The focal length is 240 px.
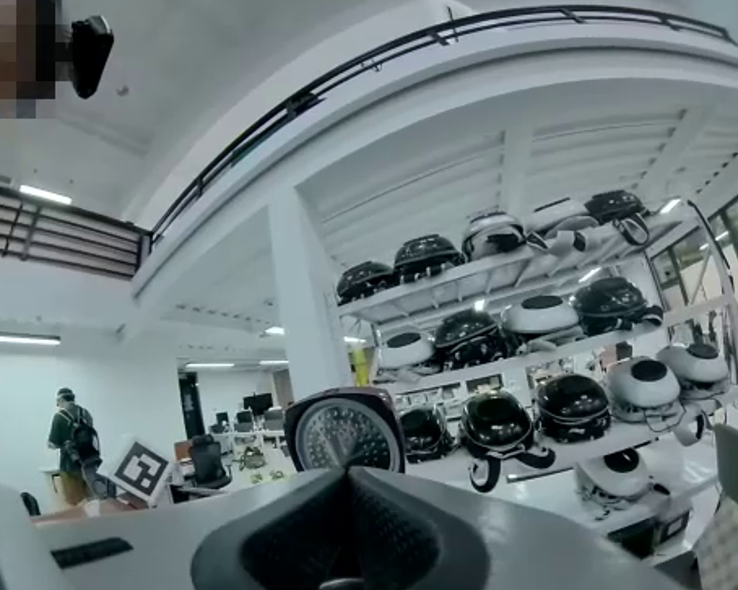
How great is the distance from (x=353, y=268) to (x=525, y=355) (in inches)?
34.77

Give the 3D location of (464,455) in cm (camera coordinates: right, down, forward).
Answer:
(48.2, 75.5, 99.9)

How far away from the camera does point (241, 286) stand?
2.862m

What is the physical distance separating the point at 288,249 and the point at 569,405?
1.561m

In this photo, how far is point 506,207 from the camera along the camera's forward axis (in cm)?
233.3

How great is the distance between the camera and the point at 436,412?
1.283m

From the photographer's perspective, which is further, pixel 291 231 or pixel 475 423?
pixel 291 231

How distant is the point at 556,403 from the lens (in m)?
0.915

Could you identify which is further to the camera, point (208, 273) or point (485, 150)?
point (208, 273)

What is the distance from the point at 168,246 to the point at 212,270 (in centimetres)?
47.4

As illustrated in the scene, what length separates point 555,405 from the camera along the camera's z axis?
0.916 metres

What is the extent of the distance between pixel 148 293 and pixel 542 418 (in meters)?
3.429

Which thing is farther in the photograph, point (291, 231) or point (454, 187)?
point (454, 187)

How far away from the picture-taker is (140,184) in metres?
3.147

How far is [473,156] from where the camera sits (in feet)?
6.017

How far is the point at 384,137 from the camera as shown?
1267 mm

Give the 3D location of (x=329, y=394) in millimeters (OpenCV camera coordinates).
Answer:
(-79, 198, 462)
